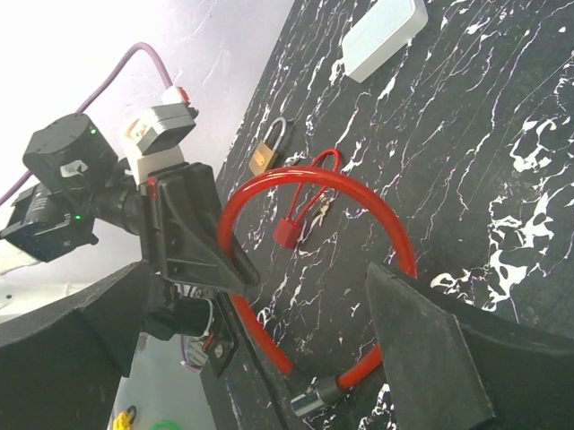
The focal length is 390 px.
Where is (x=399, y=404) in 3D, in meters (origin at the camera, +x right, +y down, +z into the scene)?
(0.033, 0.056, 0.117)

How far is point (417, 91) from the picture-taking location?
0.404m

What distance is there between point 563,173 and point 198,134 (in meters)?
0.680

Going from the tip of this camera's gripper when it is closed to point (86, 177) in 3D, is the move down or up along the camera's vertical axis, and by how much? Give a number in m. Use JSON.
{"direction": "up", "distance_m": 0.055}

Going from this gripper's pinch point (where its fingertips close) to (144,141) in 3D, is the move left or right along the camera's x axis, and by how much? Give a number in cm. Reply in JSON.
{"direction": "left", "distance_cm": 10.6}

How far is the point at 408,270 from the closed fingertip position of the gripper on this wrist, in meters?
0.186

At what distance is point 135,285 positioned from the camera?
0.129m

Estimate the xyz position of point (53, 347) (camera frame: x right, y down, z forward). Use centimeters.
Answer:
(-4.8, 2.7, 7.7)

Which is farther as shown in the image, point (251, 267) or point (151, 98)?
point (151, 98)

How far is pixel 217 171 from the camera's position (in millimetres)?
857

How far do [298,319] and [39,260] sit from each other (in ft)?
0.977

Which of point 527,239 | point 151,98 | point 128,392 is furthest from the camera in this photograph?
point 128,392

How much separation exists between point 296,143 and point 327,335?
28.7 centimetres

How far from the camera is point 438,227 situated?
1.111 ft

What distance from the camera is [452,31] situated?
38.8cm

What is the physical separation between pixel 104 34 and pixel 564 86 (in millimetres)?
696

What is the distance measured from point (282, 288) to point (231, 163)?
34.9cm

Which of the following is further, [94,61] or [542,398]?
[94,61]

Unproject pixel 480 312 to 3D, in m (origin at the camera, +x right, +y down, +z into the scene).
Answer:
(0.046, 0.023, 0.095)

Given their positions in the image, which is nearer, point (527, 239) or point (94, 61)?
point (527, 239)

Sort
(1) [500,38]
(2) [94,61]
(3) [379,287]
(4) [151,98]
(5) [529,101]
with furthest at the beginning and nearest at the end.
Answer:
(4) [151,98] > (2) [94,61] > (1) [500,38] > (5) [529,101] > (3) [379,287]

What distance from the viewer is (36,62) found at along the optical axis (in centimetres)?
65.3

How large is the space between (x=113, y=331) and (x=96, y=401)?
0.74 inches

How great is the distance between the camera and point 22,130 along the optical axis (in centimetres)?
68.5

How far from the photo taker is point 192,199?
0.350 meters

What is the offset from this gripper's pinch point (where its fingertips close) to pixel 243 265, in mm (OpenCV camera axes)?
(-29, 25, 202)

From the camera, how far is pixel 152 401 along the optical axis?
76.7 cm
